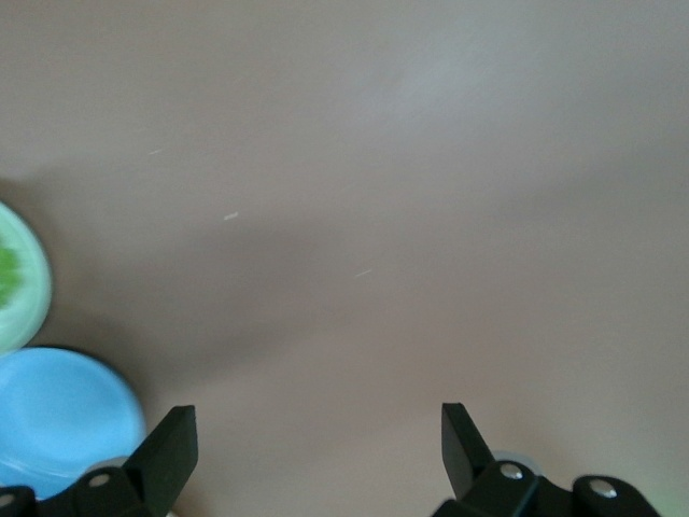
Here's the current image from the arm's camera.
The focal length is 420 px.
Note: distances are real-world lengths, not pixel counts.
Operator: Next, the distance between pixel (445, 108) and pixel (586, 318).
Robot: ~30.0 centimetres
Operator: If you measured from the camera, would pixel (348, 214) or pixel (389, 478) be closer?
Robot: Pixel (348, 214)
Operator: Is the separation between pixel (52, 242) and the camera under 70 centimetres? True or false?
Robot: True
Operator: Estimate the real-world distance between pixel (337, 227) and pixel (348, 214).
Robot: ~1.9 centimetres
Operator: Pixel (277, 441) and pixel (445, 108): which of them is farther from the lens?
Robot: Pixel (277, 441)
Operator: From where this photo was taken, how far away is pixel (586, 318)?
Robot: ~49.6 centimetres
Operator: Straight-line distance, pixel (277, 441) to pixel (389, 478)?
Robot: ~15.5 centimetres
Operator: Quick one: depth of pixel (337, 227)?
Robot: ~46.1 centimetres
